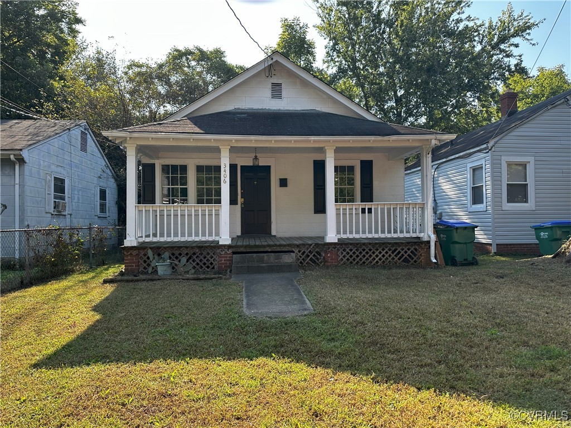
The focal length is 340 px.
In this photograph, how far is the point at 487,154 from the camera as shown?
10.7 metres

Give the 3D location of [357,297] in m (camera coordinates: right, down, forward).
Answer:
(1.13, 1.31, 5.37)

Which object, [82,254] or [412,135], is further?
[82,254]

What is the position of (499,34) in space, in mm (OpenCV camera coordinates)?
(13810, -11583, 22016)

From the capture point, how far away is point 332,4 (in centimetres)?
2531

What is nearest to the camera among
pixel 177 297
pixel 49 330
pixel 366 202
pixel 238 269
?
pixel 49 330

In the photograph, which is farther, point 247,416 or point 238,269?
point 238,269

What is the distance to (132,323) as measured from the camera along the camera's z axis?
4441mm

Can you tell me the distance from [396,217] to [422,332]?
619 cm

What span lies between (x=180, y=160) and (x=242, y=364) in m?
7.51

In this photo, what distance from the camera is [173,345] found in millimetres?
3707

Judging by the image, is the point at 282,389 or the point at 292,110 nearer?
the point at 282,389

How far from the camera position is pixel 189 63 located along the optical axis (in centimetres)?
2778

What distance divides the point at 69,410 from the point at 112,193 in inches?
623

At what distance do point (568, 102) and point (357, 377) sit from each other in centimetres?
1251

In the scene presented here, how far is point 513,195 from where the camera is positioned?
425 inches

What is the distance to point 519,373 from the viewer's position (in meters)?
2.96

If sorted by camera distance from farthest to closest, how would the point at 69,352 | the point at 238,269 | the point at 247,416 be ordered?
the point at 238,269 → the point at 69,352 → the point at 247,416

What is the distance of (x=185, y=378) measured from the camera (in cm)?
298

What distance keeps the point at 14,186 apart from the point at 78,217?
11.2 feet

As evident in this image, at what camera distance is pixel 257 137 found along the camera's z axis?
7.63 metres

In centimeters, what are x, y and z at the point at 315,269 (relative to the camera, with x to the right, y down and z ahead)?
(67, 125, 768)

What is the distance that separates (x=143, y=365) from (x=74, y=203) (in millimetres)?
11609
